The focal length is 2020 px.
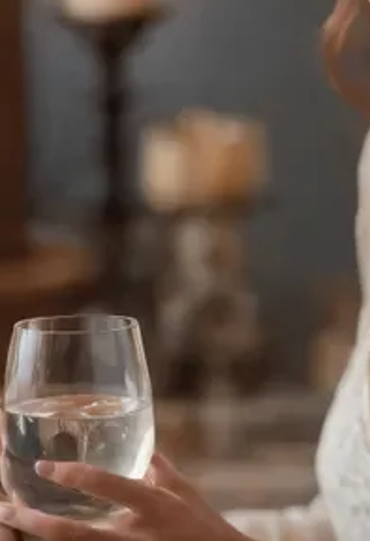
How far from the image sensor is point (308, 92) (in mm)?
4124

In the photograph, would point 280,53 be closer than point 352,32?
No

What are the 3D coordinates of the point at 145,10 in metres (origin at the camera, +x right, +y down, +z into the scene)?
(-0.06, -0.39, 2.98)

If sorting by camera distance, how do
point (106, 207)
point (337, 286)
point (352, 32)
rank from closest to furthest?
1. point (352, 32)
2. point (106, 207)
3. point (337, 286)

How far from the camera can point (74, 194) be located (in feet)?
13.9

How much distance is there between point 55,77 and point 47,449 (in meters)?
3.09

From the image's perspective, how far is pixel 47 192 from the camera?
165 inches

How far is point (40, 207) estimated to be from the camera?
13.6ft

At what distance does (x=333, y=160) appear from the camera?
162 inches

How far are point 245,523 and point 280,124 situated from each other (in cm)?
243

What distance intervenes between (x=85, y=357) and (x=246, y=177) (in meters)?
2.18

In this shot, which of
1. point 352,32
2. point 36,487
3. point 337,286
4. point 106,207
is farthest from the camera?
point 337,286

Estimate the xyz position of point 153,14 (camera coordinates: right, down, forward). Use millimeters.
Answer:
(-48, -381, 2992)

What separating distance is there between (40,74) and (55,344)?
306 cm

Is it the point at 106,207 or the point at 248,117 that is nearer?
the point at 106,207

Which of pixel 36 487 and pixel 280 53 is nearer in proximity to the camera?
pixel 36 487

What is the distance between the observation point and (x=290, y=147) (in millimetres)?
4145

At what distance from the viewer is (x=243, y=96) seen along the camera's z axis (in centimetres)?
419

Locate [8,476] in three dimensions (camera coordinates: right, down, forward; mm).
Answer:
(-115, 134, 1329)

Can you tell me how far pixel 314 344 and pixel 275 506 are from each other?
4.30 ft

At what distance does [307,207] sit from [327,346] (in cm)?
52

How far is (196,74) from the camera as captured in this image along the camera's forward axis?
4.23 meters

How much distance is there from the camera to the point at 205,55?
4.21m
